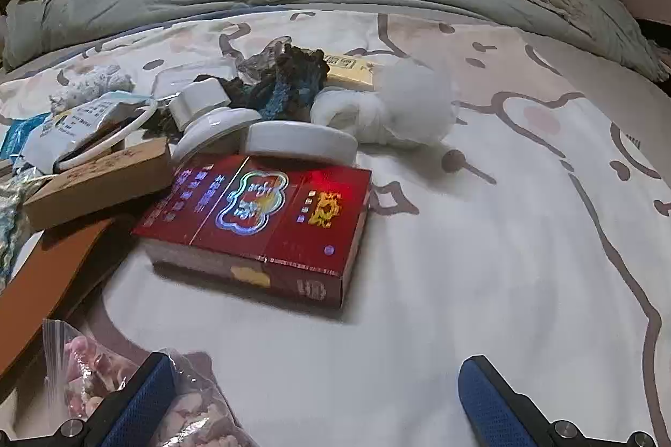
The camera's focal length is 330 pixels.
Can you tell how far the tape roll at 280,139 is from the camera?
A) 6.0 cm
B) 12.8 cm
B) 12.8 cm
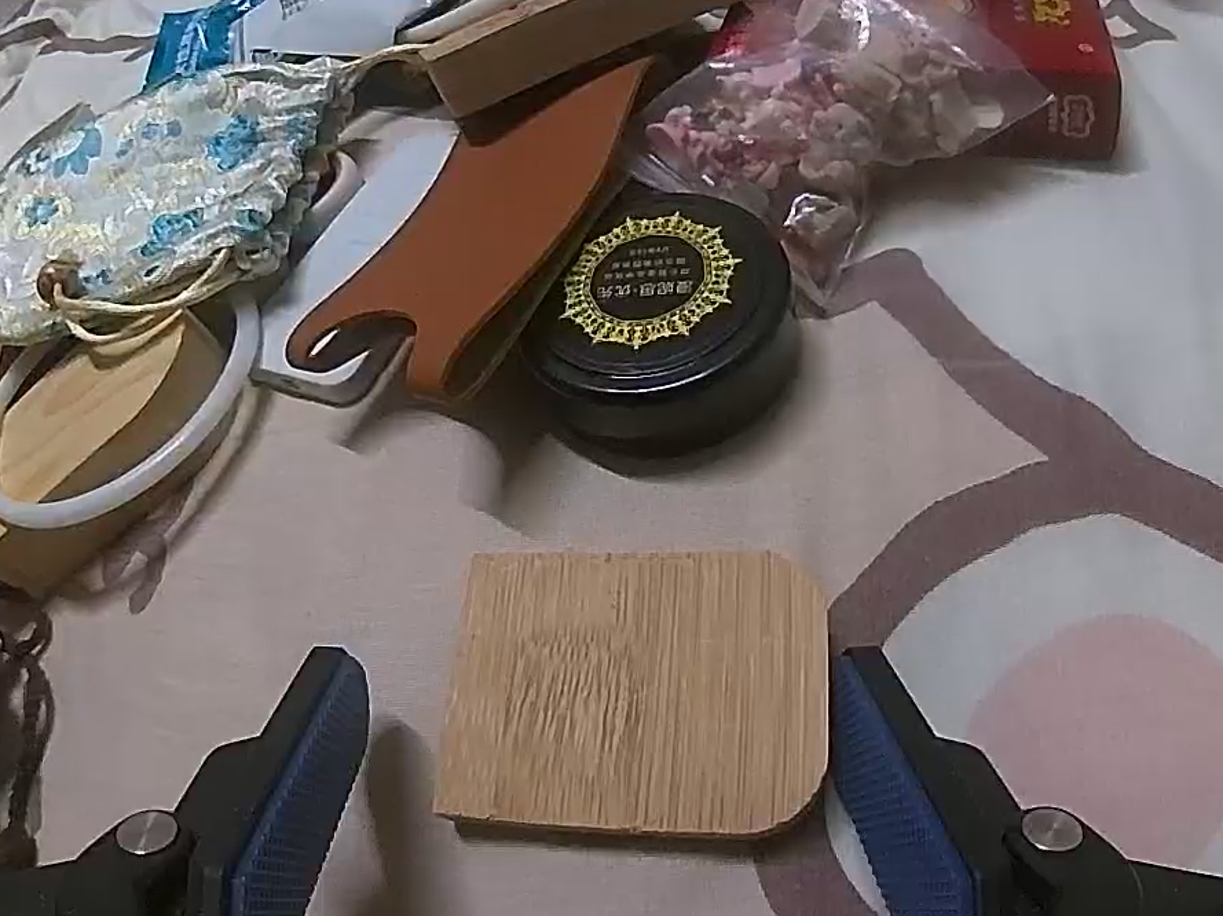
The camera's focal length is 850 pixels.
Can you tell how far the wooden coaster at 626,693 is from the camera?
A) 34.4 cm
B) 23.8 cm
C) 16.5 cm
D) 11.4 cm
D) 11.4 cm
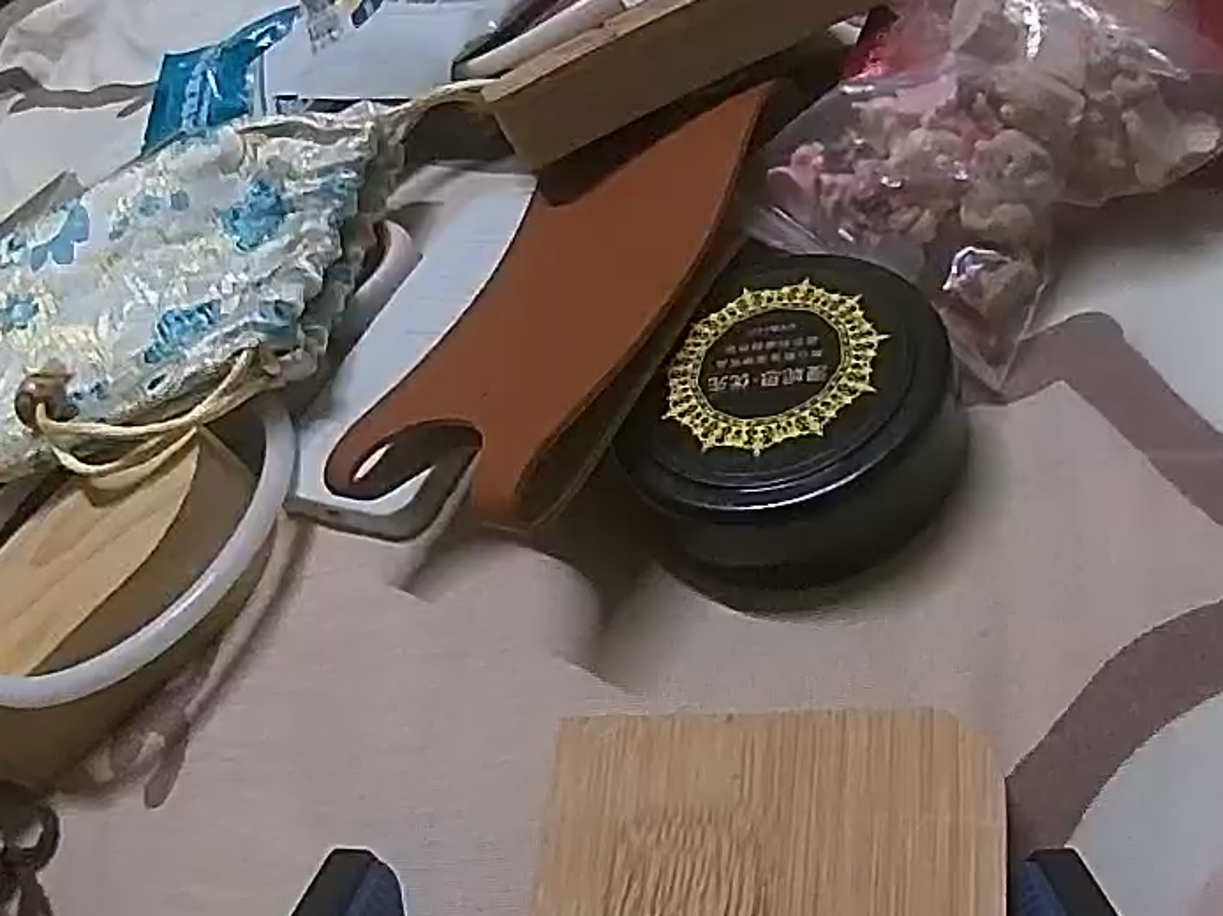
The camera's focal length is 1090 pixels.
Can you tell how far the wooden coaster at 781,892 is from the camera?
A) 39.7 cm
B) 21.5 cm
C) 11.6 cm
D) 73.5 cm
C) 11.6 cm
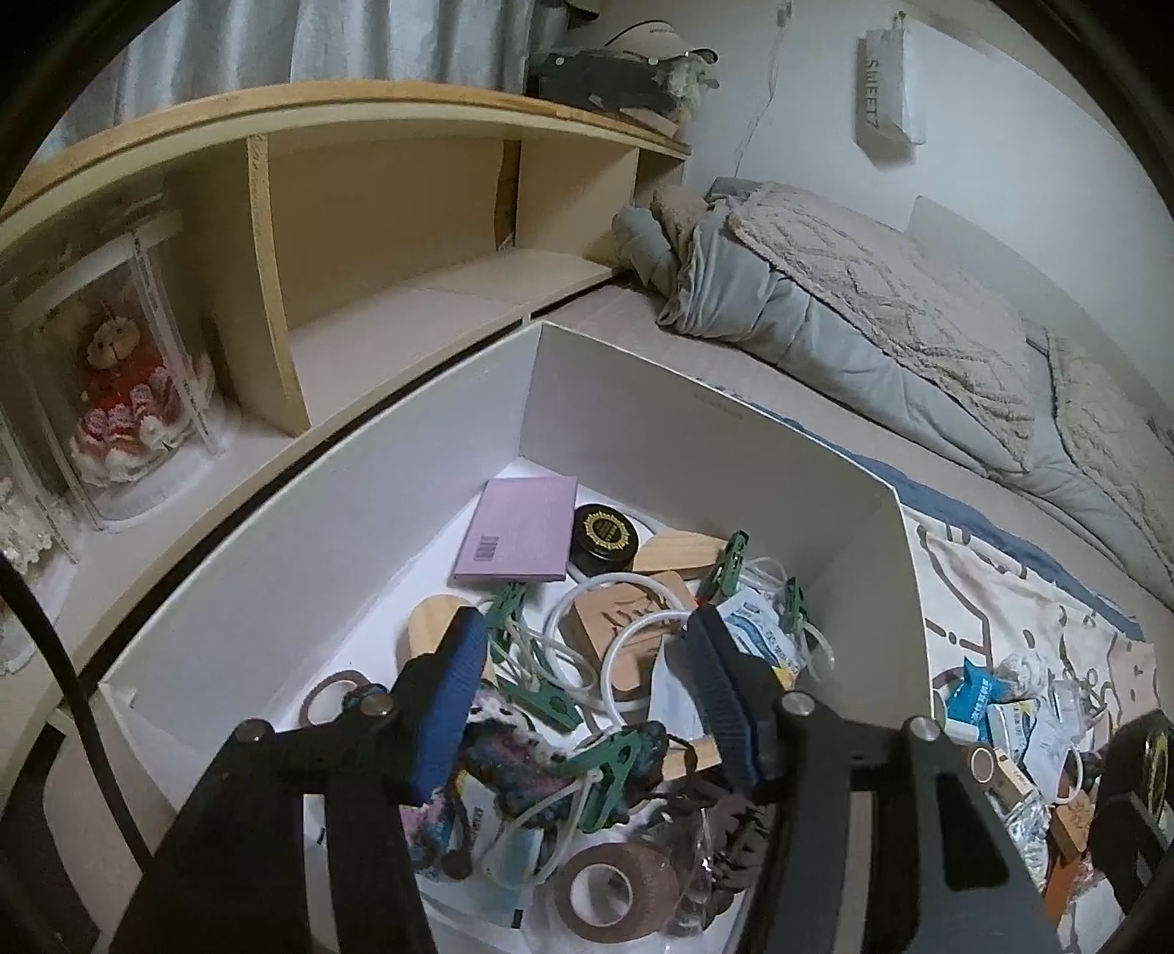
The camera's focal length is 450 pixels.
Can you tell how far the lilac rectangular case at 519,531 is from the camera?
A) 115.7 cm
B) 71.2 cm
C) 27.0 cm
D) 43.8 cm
C) 27.0 cm
